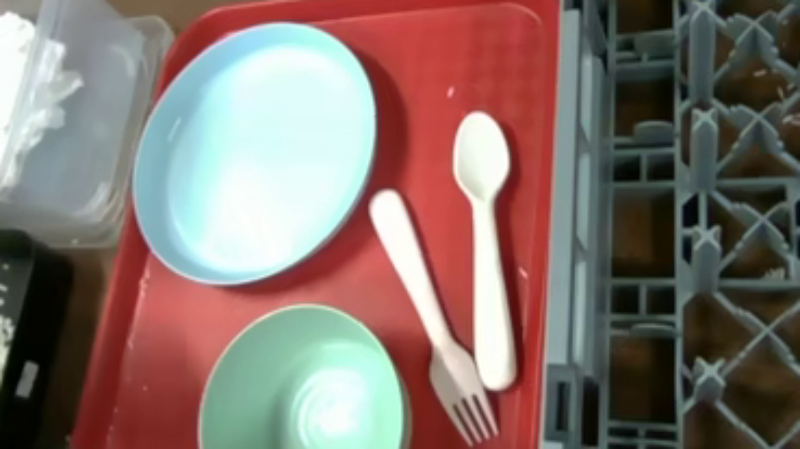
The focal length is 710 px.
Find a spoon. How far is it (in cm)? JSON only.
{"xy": [480, 142], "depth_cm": 41.5}
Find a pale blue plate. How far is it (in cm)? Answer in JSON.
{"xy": [259, 142], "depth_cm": 48.0}
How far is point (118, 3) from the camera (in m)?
0.581
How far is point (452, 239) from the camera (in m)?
0.410
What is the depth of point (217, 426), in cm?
38.0
